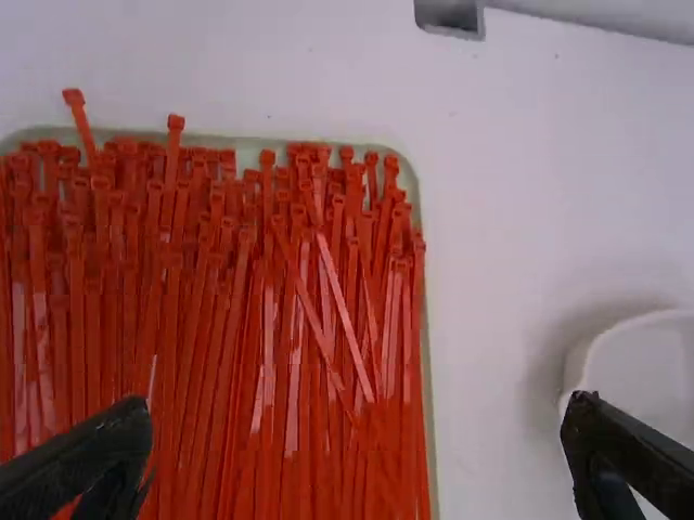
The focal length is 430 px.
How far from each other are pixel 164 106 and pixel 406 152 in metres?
0.172

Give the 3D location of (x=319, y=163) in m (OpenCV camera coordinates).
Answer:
(-0.025, -0.067, 0.282)

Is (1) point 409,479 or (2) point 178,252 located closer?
(2) point 178,252

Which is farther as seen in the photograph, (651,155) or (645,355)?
(651,155)

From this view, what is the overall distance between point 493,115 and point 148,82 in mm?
265

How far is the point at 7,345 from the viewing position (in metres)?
0.223

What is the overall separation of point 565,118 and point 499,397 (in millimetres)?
257

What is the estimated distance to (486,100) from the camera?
356 mm

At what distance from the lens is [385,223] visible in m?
0.300

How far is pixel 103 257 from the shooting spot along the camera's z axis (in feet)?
0.772

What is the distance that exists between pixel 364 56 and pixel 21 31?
0.215m

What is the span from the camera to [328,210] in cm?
28.4

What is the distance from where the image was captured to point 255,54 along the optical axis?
0.291 metres

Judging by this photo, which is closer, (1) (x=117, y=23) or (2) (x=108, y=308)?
(2) (x=108, y=308)

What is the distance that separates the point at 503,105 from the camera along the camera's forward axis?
0.362 metres

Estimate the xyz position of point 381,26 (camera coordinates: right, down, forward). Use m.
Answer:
(0.019, -0.185, 0.327)

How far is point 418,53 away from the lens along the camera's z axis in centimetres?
33.7

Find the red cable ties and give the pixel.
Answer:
(217, 325)
